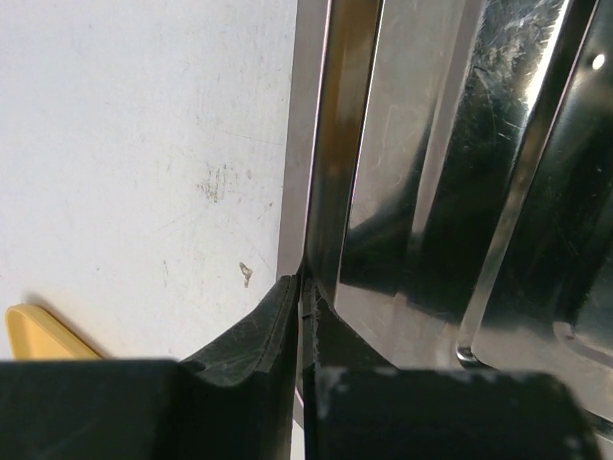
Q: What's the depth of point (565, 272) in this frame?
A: 10.9 centimeters
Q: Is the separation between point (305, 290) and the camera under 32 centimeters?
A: yes
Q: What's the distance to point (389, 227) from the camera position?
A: 13.3 centimeters
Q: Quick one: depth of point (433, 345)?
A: 14.1 centimeters
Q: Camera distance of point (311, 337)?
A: 9.1 centimeters
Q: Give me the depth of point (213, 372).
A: 6.9 centimeters
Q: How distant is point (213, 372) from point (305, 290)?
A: 6.9 centimeters
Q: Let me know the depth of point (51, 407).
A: 3.2 centimeters
